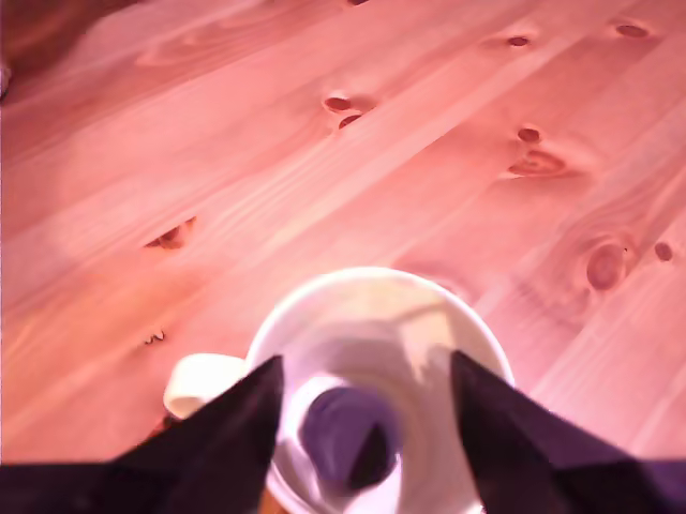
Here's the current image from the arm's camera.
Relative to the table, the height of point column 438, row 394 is 5.1 cm.
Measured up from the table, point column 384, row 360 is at 4.0 cm.
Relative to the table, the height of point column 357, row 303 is 6.3 cm.
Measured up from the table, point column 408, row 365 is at 4.5 cm.
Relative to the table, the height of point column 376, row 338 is 4.7 cm.
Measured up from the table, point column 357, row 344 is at 4.3 cm.
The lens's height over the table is 22.0 cm.
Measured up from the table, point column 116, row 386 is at 0.0 cm.
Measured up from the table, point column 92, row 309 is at 0.0 cm.
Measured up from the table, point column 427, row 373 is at 5.0 cm.
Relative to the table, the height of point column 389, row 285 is 7.4 cm.
